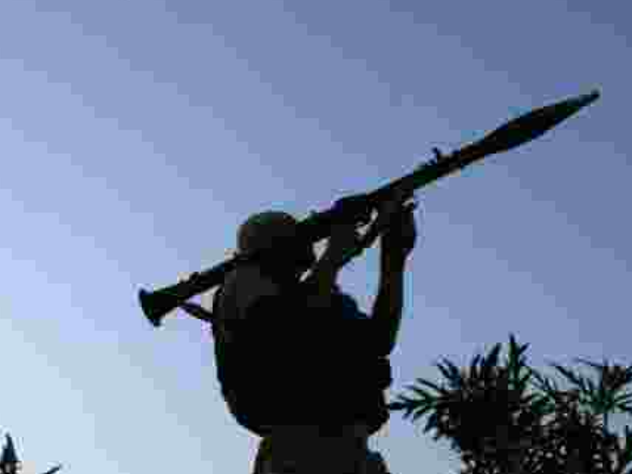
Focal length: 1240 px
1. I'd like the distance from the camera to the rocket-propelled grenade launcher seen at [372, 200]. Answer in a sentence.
The depth is 354cm.
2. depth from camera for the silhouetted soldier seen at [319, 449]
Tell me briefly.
306cm.
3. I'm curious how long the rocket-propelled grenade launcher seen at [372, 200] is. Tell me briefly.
Roughly 150cm.
